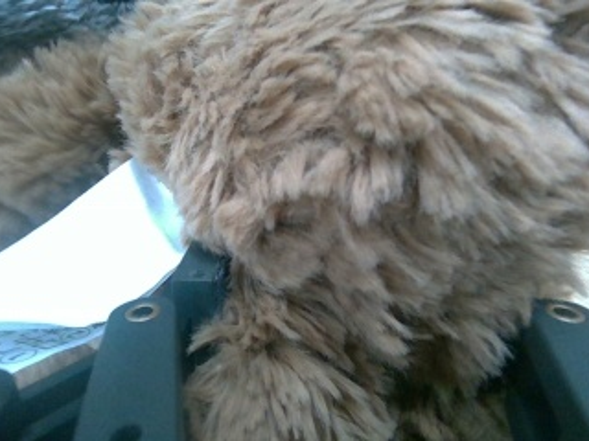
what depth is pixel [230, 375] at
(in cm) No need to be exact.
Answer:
I'd estimate 7 cm.
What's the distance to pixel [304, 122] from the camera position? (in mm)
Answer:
That's 66 mm.
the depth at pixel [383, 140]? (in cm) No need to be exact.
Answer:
About 6 cm.
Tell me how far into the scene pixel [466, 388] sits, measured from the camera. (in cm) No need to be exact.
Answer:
About 7 cm from the camera.
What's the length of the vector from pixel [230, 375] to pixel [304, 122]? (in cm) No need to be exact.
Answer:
I'd say 4 cm.
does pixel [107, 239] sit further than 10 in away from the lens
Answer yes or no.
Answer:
no
